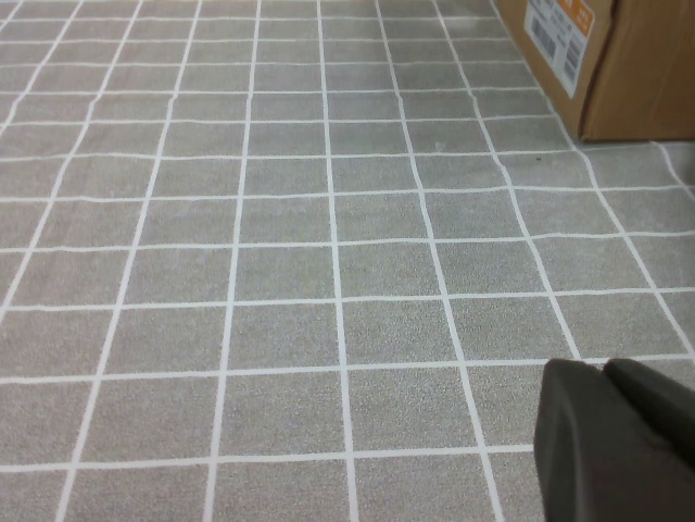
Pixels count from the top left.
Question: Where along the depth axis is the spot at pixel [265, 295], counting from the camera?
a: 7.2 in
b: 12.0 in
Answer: b: 12.0 in

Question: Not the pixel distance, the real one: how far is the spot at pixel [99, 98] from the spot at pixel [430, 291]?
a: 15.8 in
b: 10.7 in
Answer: b: 10.7 in

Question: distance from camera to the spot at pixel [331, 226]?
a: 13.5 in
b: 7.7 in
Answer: a: 13.5 in

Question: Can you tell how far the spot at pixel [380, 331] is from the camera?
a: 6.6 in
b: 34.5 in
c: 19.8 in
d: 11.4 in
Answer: d: 11.4 in

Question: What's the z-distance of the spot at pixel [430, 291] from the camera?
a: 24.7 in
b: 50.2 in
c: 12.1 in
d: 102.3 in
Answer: c: 12.1 in

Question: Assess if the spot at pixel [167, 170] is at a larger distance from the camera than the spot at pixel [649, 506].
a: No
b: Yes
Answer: b: Yes

